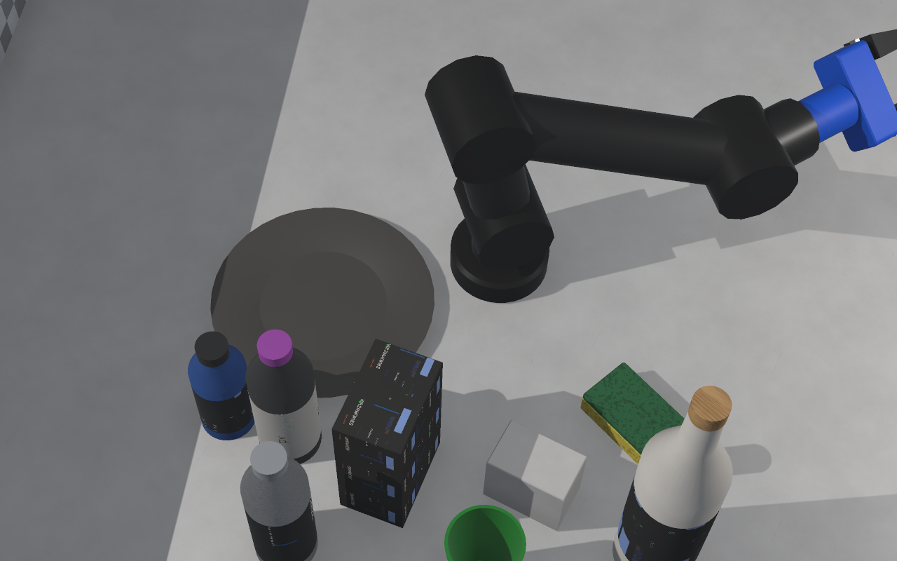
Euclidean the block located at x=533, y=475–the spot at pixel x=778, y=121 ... 0.4m
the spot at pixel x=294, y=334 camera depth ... 1.4m
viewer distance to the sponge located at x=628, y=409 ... 1.3m
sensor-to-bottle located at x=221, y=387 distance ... 1.3m
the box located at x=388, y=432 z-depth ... 1.2m
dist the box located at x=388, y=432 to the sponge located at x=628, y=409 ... 0.3m
